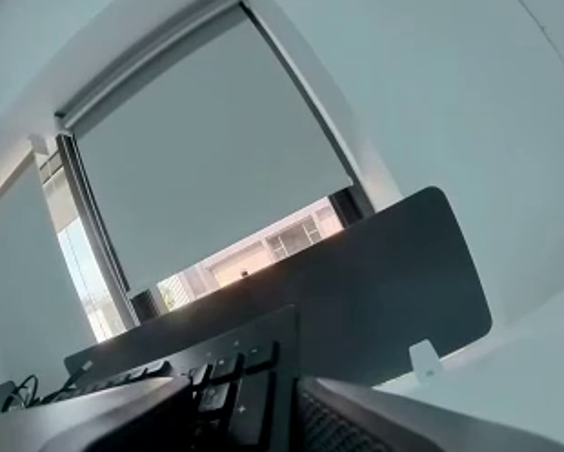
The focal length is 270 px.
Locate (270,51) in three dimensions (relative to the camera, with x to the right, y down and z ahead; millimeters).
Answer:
(-23, -451, 654)

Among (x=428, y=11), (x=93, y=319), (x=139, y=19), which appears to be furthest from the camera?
(x=93, y=319)

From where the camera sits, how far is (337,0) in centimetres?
44.2

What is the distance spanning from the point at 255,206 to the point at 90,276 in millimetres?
589

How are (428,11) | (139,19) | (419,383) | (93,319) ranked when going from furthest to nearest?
(93,319), (139,19), (428,11), (419,383)

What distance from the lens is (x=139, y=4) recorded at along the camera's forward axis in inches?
21.82

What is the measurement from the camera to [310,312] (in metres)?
0.371

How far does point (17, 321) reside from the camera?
71.5 centimetres

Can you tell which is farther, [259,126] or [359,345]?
[259,126]

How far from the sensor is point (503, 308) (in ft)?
1.318

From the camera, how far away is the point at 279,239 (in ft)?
2.490

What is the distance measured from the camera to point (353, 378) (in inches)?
14.37

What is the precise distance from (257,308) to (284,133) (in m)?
0.435

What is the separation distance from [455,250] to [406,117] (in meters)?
0.228

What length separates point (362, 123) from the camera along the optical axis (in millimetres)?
436

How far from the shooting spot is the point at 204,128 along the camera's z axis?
67.3 cm

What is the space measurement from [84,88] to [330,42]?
744 millimetres

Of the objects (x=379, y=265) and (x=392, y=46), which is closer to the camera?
(x=379, y=265)

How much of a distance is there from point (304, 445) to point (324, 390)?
0.093 feet

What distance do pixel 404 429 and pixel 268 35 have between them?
818 millimetres

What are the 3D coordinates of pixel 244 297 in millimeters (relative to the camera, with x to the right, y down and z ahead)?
(-53, 103, 383)

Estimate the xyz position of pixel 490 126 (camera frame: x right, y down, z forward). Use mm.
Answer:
(361, -173, 411)

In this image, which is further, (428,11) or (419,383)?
(428,11)
